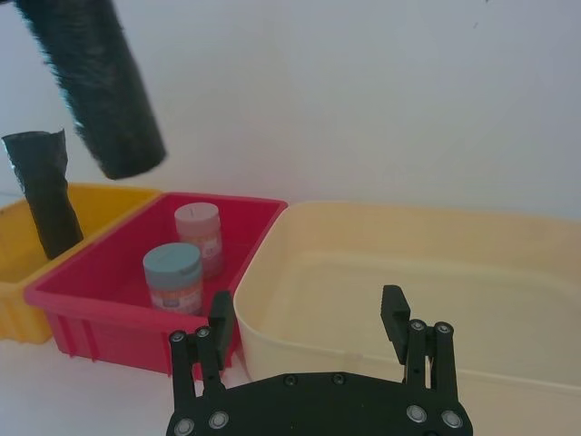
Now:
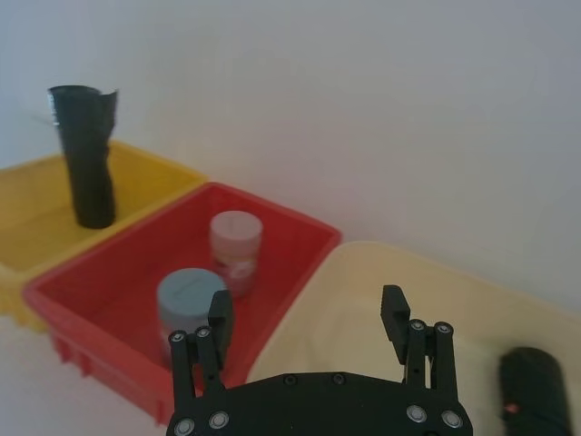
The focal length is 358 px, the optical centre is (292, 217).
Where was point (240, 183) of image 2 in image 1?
[191, 189]
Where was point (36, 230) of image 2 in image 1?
[9, 270]
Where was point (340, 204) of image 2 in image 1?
[281, 182]
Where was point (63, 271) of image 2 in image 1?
[52, 276]
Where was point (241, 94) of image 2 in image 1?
[174, 110]
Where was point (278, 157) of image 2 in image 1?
[218, 156]
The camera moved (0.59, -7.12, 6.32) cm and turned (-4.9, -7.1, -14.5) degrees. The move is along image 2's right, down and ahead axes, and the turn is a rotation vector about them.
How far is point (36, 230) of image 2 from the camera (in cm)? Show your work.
Same point in image 1: (9, 270)
Lens distortion: small
Without the rotation = (9, 270) rotated by (4.9, 7.1, 14.5) degrees = (75, 175)
Shift in y = 175 − 230 = -55 px
Pixels from centre = 175 − 217 = -42 px
Depth = (focal length × move down − pixels from centre × move ahead) ÷ shift = (358 × (-7.12) − (-42) × 6.32) ÷ (-55) = (-2548.96 − (-265.44)) ÷ (-55) = -2283.52 ÷ (-55) = 41.5 cm
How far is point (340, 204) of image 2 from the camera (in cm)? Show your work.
Same point in image 1: (281, 182)
Lens distortion: small
Without the rotation = (281, 182) rotated by (4.9, 7.1, 14.5) degrees = (338, 155)
Shift in y = 155 − 204 = -49 px
Pixels from centre = 155 − 217 = -62 px
Depth = (focal length × move down − pixels from centre × move ahead) ÷ shift = (358 × (-7.12) − (-62) × 6.32) ÷ (-49) = (-2548.96 − (-391.84)) ÷ (-49) = -2157.12 ÷ (-49) = 44.0 cm
